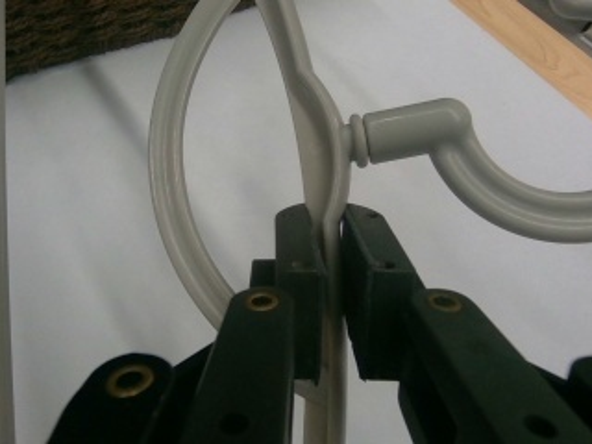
The hook at (537, 215) has a depth from the camera of 9.1 cm.
A straight line from the hook at (537, 215) to the surface at (539, 165) would be 23.9 cm long.
From the camera's viewpoint, the farther of the surface at (369, 308) and the surface at (539, 165) is the surface at (539, 165).
Going straight from the surface at (369, 308) to the surface at (396, 115) covers 4.2 cm.
When the surface at (287, 65) and the surface at (65, 65) are compared by camera distance, the farther is the surface at (65, 65).
